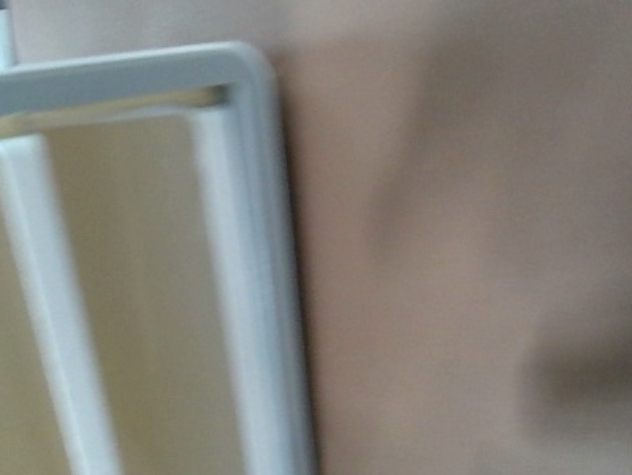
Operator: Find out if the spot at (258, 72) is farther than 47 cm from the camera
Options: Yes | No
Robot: No
